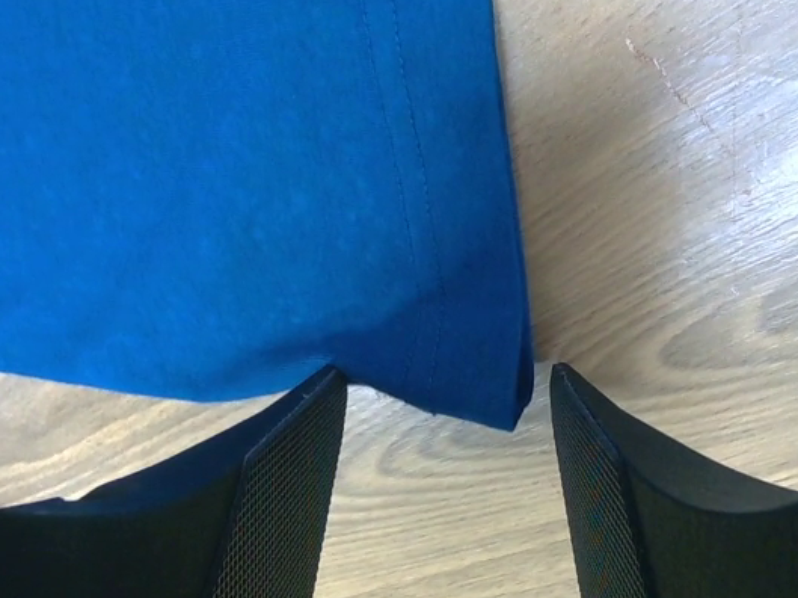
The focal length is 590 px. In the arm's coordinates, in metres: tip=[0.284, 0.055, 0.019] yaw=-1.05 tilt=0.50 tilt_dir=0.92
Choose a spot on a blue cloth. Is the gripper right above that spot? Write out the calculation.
Blue cloth: pixel (248, 165)
Spot straight below the gripper: (448, 371)
Offset right in the image ≈ -0.048 m
Offset up in the image ≈ 0.052 m
Image right, in the arm's axes = (cos(yaw), sin(yaw)) = (cos(-1.05), sin(-1.05)) = (0.498, -0.867)
Image up, in the arm's axes = (-sin(yaw), cos(yaw)) = (0.867, 0.498)
Move = offset right × image right + offset up × image up = -0.048 × (0.498, -0.867) + 0.052 × (0.867, 0.498) = (0.021, 0.068) m
New position = tip + move = (0.284, 0.055) + (0.021, 0.068) = (0.305, 0.123) m
Length of the move = √(0.021² + 0.068²) = 0.071 m
Lined up (within 0.02 m)? 0.071 ≥ 0.02, so no
